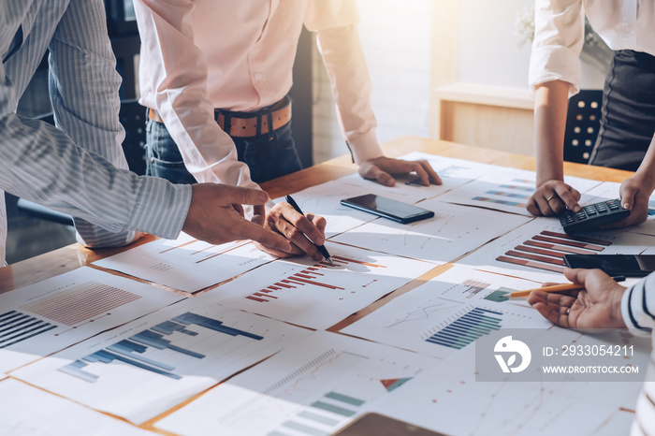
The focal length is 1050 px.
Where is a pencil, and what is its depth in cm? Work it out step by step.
Pixel: (554, 288)
Edge pixels: (501, 296), (624, 278)
Size in the image = sqrt((624 - 501)^2 + (296 - 278)^2) = 124 px
Physical size: about 16.2 cm
Distance = focal length * physical size / size in the image = 1050 * 16.2 / 124 = 137.2 cm
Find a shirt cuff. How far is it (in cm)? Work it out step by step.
Pixel: (161, 208)
Edge pixels: (142, 231), (179, 184)
Size in the image = sqrt((179 - 142)^2 + (231 - 184)^2) = 60 px
Physical size: about 8.1 cm
Distance = focal length * physical size / size in the image = 1050 * 8.1 / 60 = 141.8 cm
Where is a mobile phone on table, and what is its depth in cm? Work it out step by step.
Pixel: (388, 208)
Edge pixels: (342, 199), (432, 216)
Size in the image = sqrt((432 - 342)^2 + (216 - 199)^2) = 92 px
Physical size: about 15.2 cm
Distance = focal length * physical size / size in the image = 1050 * 15.2 / 92 = 173.5 cm
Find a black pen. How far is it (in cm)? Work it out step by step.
Pixel: (317, 246)
Edge pixels: (287, 196), (333, 266)
Size in the image = sqrt((333 - 287)^2 + (266 - 196)^2) = 84 px
Physical size: about 12.3 cm
Distance = focal length * physical size / size in the image = 1050 * 12.3 / 84 = 153.8 cm
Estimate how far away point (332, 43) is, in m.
2.07
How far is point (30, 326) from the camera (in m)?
1.34
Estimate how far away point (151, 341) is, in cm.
129.7
